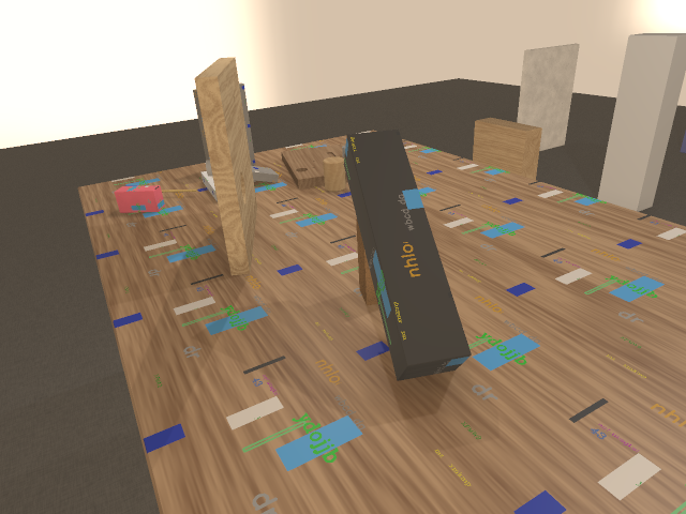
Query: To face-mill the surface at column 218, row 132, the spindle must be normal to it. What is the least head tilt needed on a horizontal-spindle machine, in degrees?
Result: 0
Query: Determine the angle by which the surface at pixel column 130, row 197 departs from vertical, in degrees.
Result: 1
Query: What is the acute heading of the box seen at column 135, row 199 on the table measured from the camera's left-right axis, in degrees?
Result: 5
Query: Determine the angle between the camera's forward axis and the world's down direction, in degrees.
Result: 63
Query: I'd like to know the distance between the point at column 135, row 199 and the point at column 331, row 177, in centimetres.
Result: 29.9
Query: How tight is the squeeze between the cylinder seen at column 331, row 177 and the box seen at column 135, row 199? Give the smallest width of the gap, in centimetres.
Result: 25.2
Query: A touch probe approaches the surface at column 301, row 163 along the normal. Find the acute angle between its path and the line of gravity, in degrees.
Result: 1
